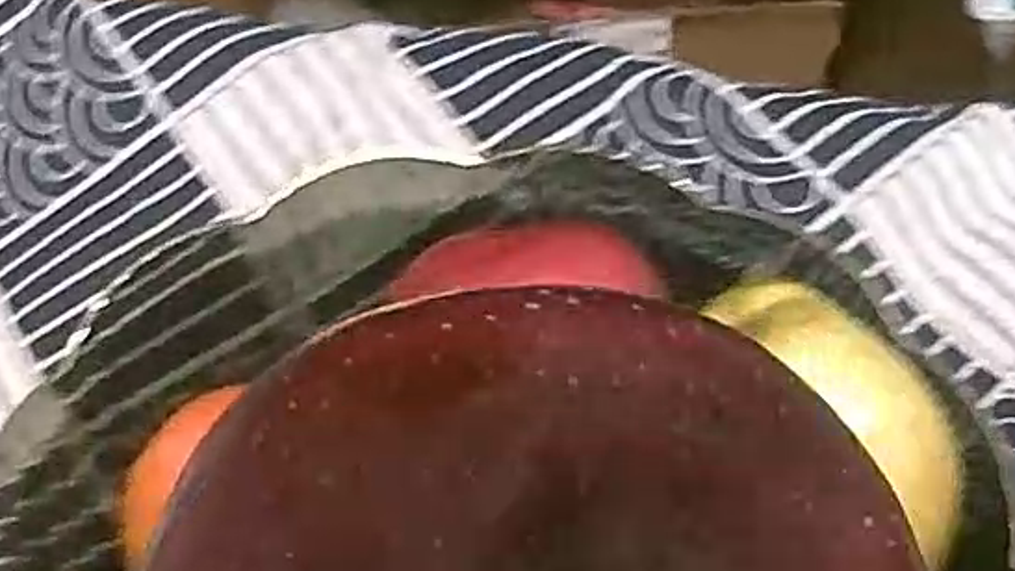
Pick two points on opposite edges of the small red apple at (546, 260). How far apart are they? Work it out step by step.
Physical size ≈ 5.7 cm
Endpoints: (406, 263), (649, 258)
Apparent size = √((649 - 406)² + (263 - 258)²) = 243 px
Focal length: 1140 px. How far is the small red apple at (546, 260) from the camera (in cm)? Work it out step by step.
Distance = focal length · physical size / apparent size = 1140 · 5.7 / 243 = 26.7 cm
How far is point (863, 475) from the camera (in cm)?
9.6
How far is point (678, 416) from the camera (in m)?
0.092
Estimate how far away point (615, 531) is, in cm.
8.6
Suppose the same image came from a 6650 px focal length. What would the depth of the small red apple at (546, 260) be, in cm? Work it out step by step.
Distance = focal length · physical size / apparent size = 6650 · 5.7 / 243 = 156.0 cm
